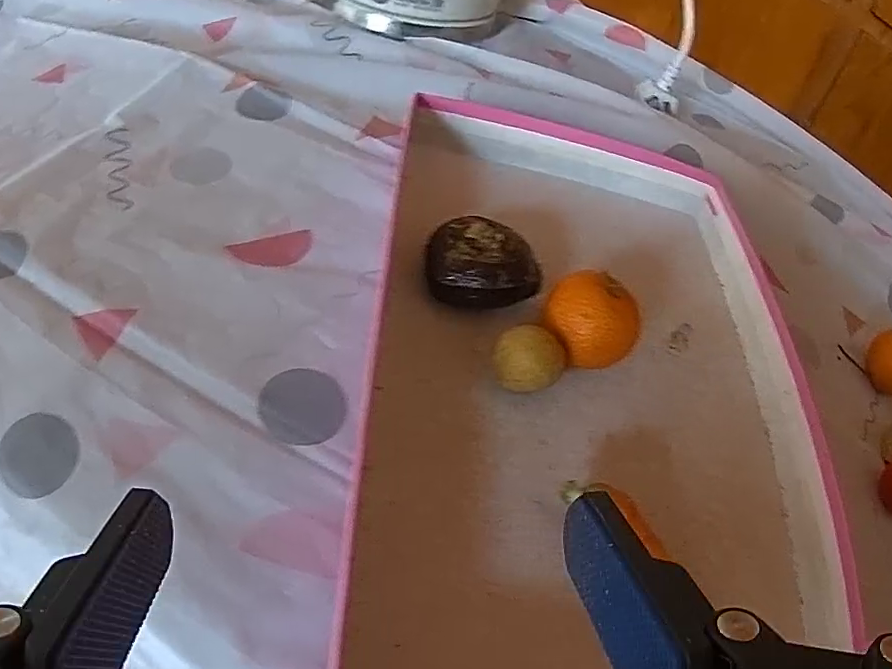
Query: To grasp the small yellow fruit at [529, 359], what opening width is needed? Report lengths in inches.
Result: about 1.1 in
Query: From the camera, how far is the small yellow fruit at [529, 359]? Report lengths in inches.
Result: about 8.3 in
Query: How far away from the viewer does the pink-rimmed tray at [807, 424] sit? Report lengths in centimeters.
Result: about 20.7 cm
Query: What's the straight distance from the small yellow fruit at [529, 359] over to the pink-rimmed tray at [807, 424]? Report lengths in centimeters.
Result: about 13.1 cm
